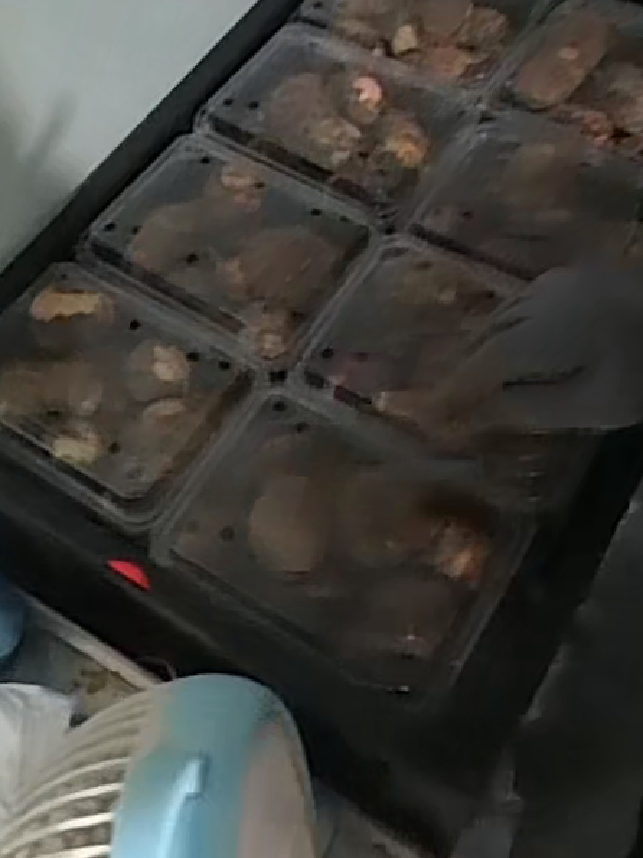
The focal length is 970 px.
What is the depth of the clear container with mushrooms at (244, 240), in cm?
65.4
